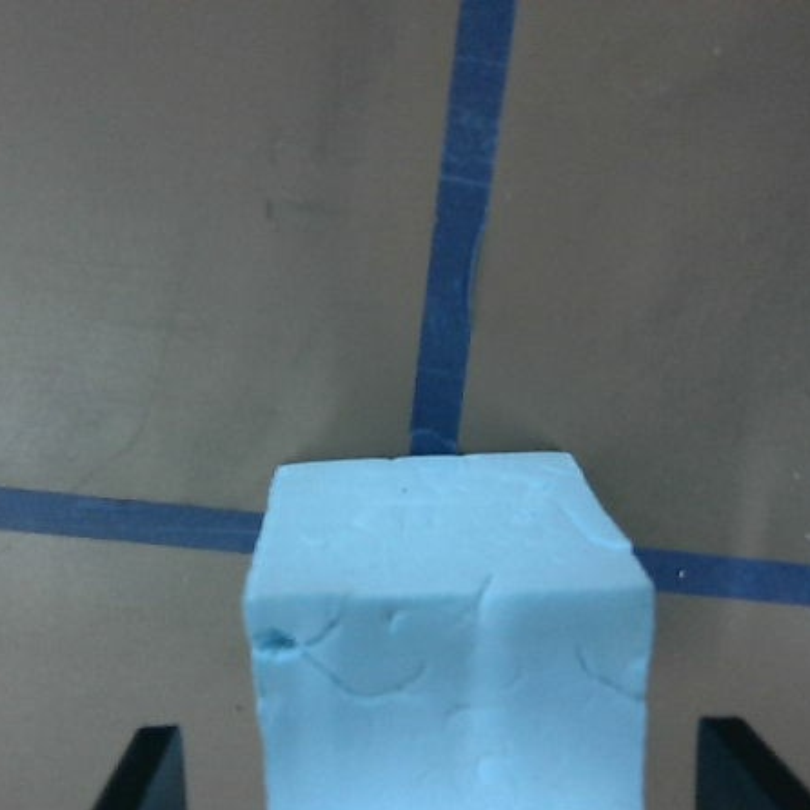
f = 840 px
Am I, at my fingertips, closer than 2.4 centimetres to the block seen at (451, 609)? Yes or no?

No.

